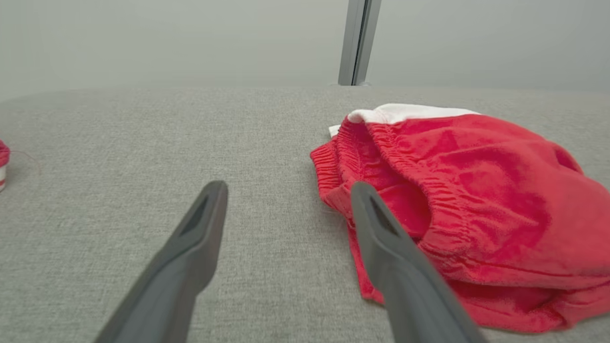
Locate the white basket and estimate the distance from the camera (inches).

white basket not found

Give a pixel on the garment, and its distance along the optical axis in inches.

(487, 205), 6.0 in

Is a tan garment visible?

no

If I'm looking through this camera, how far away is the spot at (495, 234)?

5.7 in

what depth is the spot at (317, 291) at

6.7 in

